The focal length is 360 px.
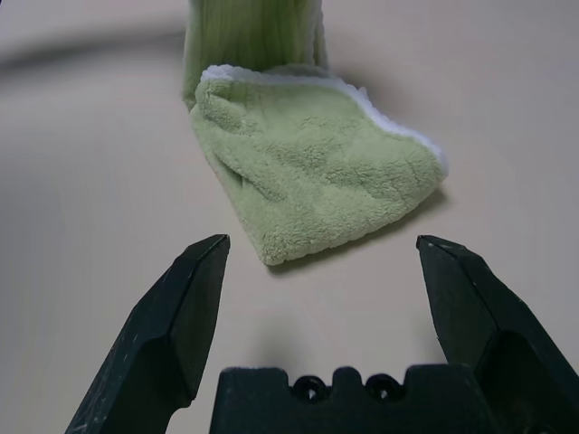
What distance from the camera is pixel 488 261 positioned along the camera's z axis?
0.682 feet

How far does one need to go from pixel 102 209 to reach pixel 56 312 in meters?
0.069

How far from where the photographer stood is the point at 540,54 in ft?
1.308

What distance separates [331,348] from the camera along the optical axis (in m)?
0.170

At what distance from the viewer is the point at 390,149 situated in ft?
0.729

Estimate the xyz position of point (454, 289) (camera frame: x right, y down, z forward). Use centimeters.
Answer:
(4.6, 2.0, 9.8)

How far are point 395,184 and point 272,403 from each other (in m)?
0.175

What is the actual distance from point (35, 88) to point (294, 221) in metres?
0.273

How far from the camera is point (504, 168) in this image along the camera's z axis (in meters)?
0.264

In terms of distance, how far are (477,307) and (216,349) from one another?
12.1cm

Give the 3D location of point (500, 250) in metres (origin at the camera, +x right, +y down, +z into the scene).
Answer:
(0.130, 0.020, 0.214)

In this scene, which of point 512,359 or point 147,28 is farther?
point 147,28

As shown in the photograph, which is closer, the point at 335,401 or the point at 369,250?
the point at 335,401

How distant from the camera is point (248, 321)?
17.8 cm

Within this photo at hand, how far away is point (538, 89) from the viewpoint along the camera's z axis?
346 mm

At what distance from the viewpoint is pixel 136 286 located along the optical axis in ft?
0.616

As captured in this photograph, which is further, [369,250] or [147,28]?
[147,28]

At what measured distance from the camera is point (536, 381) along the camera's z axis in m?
0.071

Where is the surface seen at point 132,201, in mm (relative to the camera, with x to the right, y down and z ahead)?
(-98, -10, 227)

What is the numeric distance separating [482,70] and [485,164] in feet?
0.528

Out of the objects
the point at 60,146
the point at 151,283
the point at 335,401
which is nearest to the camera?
the point at 335,401

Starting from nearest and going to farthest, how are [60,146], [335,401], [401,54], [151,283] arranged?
[335,401]
[151,283]
[60,146]
[401,54]

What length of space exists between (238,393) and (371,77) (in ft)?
1.112
